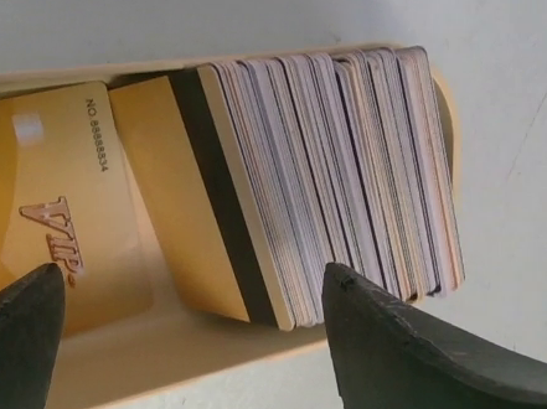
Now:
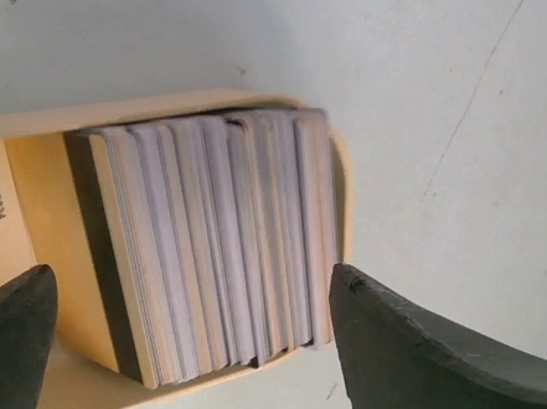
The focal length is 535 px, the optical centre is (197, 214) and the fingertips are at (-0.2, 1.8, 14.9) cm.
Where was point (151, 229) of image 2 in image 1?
[272, 165]
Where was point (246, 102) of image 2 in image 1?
[349, 48]
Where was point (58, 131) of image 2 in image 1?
[167, 71]
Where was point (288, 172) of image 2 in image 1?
[397, 109]
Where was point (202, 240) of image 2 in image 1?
[322, 178]
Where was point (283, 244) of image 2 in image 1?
[400, 185]
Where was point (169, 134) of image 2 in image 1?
[279, 66]
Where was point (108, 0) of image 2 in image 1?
out of view
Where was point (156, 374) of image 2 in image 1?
[292, 315]
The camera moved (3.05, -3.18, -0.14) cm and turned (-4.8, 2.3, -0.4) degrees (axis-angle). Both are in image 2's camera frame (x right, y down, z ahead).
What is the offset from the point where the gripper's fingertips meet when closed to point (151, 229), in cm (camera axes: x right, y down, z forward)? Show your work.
Same point in image 1: (272, 165)
Lens distortion: small
With the camera's turn undone = (272, 165) rotated by (4.8, -2.3, 0.4) degrees = (251, 120)
Parallax in y = 120 - 229 = -109 px
Pixels from centre = 120 - 214 = -94 px
Depth = (focal length × move down - pixels from centre × move ahead) / parallax = (535 × (-3.18) - (-94) × (-0.14)) / (-109) = (-1701.3 - 13.16) / (-109) = -1714.46 / (-109) = 15.7 cm
Right of the camera = (x - centre x) × depth / focal length = (151 - 197) × 15.7 / 535 = -1.3 cm
Down from the camera = (y - centre y) × depth / focal length = (229 - 214) × 15.7 / 535 = 0.4 cm
Offset = (right, down, depth) - fingertips = (-1.3, 0.4, 15.7) - (-0.2, 1.8, 14.9) = (-1.1, -1.4, 0.8) cm
Between the fingers? maybe
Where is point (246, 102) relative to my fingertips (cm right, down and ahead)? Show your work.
Same point in image 1: (349, 48)
Lens distortion: small
With the camera's turn undone = (349, 48) rotated by (4.8, -2.3, 0.4) degrees = (332, 1)
Parallax in y = 1 - 102 = -101 px
Pixels from centre = 1 - 214 = -213 px
Depth = (focal length × move down - pixels from centre × move ahead) / parallax = (535 × (-3.18) - (-213) × (-0.14)) / (-101) = (-1701.3 - 29.82) / (-101) = -1731.12 / (-101) = 17.1 cm
Right of the camera = (x - centre x) × depth / focal length = (246 - 197) × 17.1 / 535 = 1.6 cm
Down from the camera = (y - centre y) × depth / focal length = (102 - 214) × 17.1 / 535 = -3.6 cm
Offset = (right, down, depth) - fingertips = (1.6, -3.6, 17.1) - (-0.2, 1.8, 14.9) = (1.8, -5.4, 2.2) cm
Between the fingers? no
